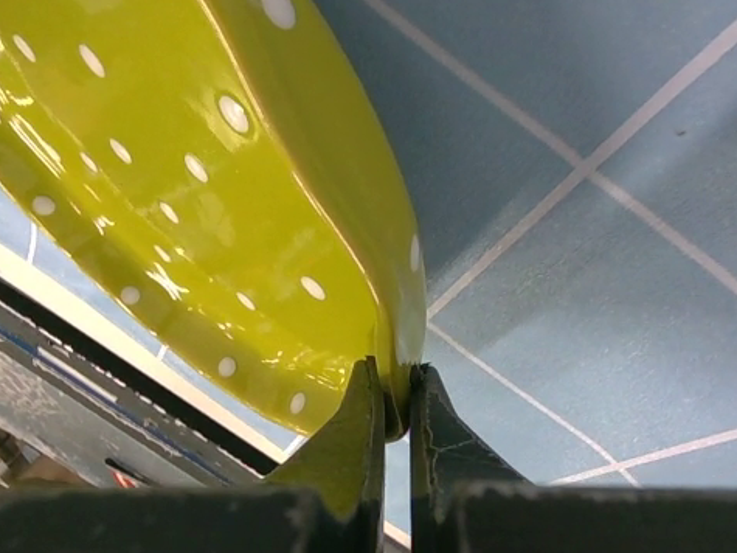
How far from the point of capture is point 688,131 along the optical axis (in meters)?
0.108

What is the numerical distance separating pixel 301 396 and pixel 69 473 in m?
0.940

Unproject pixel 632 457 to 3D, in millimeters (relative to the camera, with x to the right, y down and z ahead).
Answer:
(85, 58, 188)

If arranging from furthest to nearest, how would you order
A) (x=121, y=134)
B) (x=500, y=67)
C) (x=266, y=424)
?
(x=266, y=424)
(x=121, y=134)
(x=500, y=67)

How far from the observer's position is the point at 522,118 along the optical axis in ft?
0.410

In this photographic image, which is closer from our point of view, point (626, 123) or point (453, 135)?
point (626, 123)

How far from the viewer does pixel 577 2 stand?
103mm

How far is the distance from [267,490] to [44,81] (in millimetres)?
191

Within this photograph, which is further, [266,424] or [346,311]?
[266,424]

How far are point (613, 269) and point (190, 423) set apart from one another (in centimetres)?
35.2

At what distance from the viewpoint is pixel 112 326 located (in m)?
0.341

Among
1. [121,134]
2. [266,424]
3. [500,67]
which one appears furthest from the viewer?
[266,424]

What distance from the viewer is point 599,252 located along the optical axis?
0.138 meters

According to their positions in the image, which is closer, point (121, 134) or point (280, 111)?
point (280, 111)

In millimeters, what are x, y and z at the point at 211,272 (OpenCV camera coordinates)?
(-53, -1, 210)

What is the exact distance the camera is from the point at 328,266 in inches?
6.72

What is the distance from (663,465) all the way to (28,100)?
0.754 feet

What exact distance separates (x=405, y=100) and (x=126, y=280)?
0.437 feet

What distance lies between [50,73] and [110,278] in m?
0.070

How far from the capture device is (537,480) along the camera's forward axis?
230 mm

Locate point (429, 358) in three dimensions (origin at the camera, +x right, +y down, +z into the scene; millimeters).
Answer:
(21, 28, 206)

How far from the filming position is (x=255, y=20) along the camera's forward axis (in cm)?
9.6

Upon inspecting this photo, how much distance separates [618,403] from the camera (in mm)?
173
